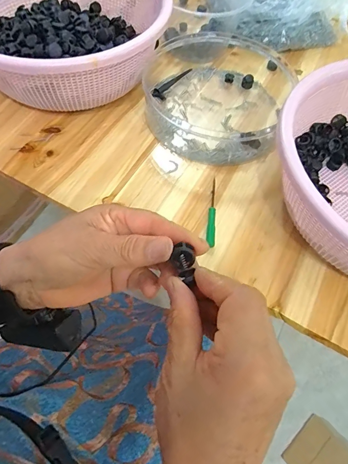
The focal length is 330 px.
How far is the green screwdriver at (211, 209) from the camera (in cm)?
38.6
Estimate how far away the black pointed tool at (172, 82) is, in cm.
48.8
